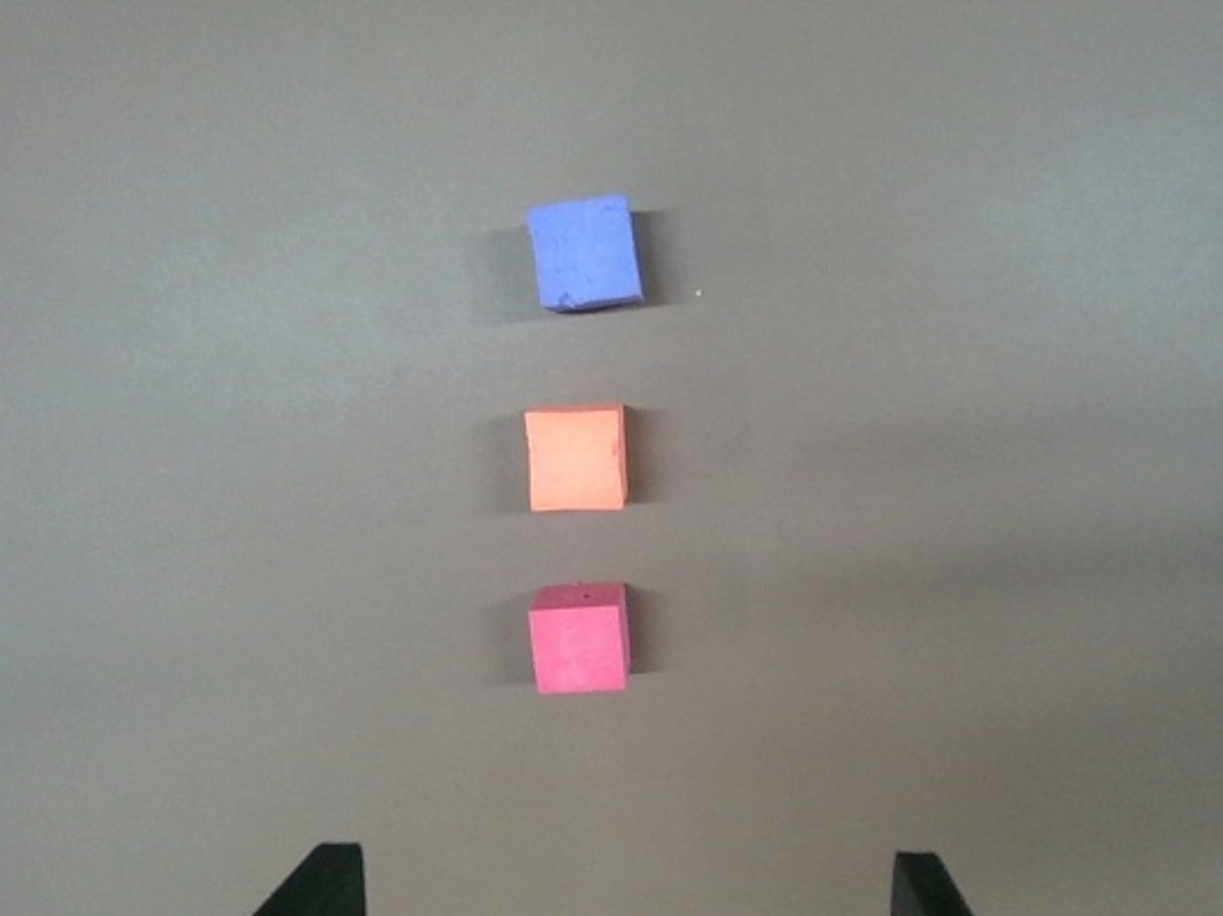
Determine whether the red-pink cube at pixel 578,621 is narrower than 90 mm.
yes
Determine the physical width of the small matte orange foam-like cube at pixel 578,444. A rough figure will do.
60 mm
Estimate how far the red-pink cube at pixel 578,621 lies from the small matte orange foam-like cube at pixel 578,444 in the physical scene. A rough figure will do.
117 mm
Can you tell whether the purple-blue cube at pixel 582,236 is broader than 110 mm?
no
